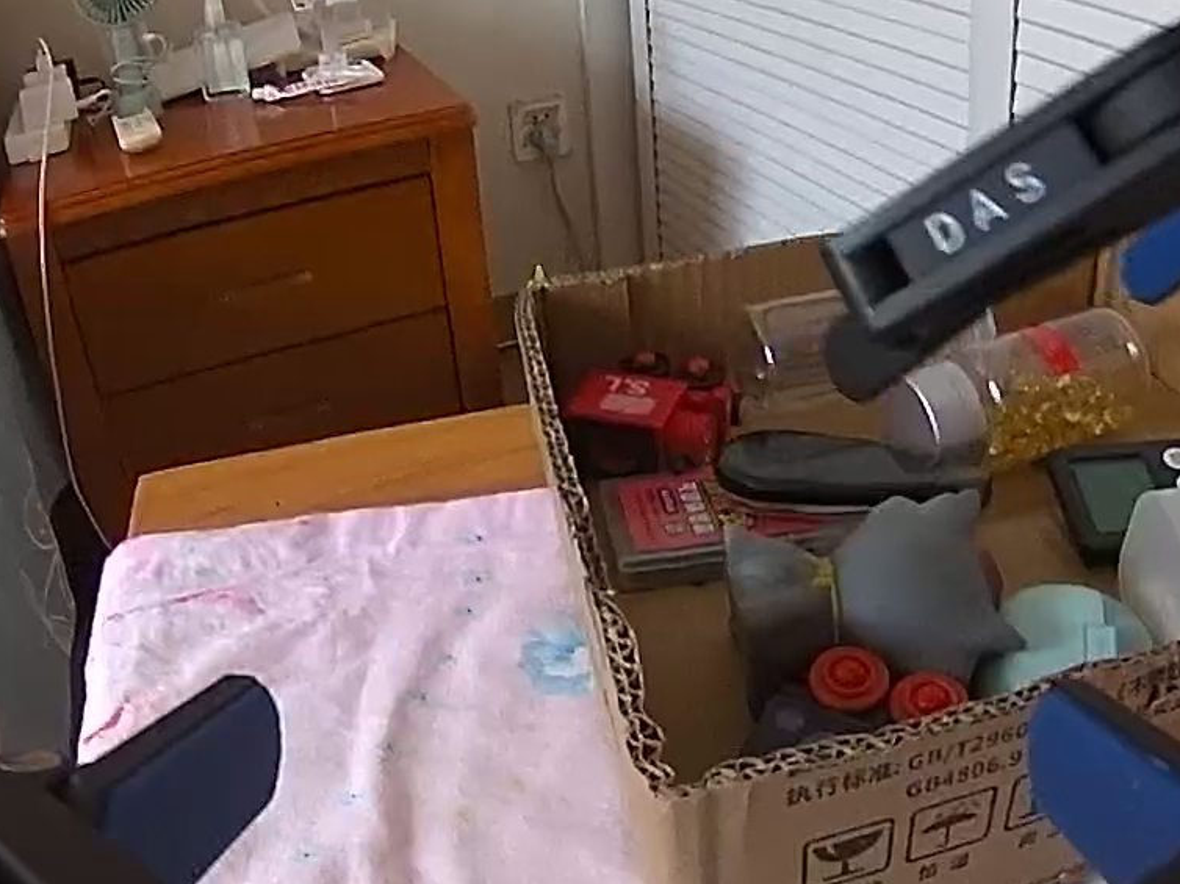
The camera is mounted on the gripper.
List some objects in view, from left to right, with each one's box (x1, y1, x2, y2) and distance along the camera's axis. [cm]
1. red box: [562, 369, 689, 476]; 38.9 cm
2. clear plastic bottle: [742, 289, 995, 408]; 39.8 cm
3. clear plastic bottle: [883, 308, 1149, 471]; 37.3 cm

